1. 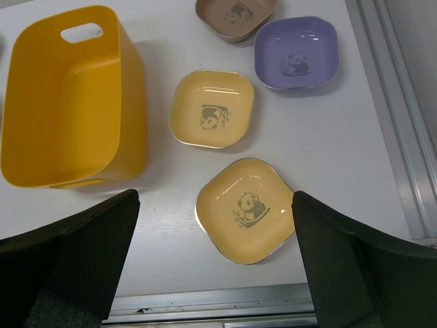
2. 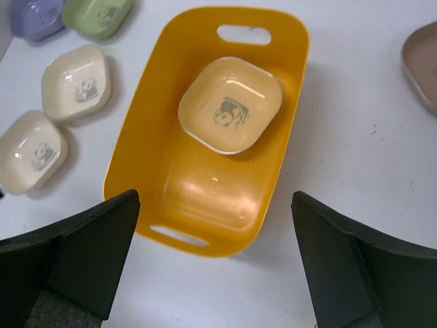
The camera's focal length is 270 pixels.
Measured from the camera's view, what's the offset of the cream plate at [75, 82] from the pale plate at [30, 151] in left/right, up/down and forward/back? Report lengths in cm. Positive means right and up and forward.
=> (8.1, 14.3, 1.7)
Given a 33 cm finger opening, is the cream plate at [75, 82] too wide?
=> no
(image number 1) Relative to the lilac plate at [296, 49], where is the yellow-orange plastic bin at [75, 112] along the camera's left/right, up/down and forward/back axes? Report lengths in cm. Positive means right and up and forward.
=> (-44.2, -11.0, 4.4)
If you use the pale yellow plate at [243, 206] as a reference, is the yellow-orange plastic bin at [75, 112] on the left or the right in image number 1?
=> left
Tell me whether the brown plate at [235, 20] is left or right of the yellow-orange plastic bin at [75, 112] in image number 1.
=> right
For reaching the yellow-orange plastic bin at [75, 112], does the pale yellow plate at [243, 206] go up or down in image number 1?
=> up
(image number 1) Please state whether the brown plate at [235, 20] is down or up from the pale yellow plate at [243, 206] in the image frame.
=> up
